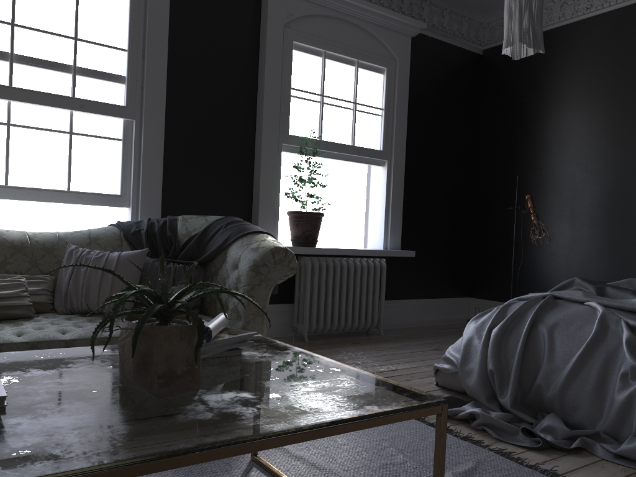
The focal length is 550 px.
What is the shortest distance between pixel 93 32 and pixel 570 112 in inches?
192

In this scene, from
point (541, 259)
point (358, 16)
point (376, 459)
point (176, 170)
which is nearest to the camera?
point (376, 459)

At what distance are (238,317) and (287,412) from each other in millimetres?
2172

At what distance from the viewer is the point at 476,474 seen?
7.88 ft

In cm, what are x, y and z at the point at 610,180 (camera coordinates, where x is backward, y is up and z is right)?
(-571, 72, 304)

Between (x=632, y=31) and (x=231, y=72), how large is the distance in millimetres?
4043

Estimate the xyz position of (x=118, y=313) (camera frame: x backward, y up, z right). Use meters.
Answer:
(-1.44, -0.17, -0.52)

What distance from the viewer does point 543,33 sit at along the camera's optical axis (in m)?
6.39

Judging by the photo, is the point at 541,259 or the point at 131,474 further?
the point at 541,259

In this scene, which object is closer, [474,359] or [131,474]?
[131,474]

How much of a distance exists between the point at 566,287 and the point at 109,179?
11.9 ft

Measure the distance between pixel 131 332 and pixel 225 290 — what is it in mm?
277

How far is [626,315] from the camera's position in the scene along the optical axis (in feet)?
10.4

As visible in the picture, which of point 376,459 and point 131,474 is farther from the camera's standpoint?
point 376,459

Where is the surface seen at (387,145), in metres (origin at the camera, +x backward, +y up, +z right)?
(-6.10, 1.16, 0.77)

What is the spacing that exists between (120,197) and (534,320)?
328 centimetres

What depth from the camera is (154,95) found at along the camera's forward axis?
4566mm

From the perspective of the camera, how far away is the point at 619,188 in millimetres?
5630

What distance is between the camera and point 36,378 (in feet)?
5.17

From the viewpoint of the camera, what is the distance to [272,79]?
17.0 ft

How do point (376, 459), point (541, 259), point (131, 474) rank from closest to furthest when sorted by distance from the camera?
point (131, 474) < point (376, 459) < point (541, 259)

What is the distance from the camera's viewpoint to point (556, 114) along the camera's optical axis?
245 inches

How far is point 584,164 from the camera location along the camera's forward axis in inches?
234
